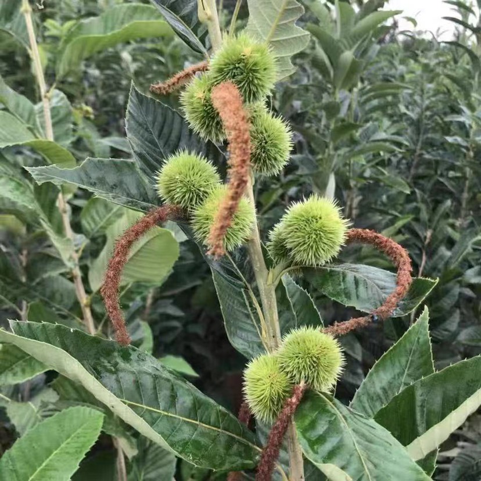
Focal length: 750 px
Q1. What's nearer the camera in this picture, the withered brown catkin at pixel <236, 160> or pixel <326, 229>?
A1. The withered brown catkin at pixel <236, 160>

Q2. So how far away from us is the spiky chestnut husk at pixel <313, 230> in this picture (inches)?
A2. 19.3 inches

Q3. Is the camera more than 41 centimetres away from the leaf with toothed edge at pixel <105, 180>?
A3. Yes

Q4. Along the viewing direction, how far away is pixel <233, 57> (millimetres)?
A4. 463 millimetres

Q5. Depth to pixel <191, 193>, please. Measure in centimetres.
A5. 48.4 centimetres

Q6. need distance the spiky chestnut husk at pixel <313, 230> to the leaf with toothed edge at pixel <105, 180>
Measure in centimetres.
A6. 14.8 centimetres

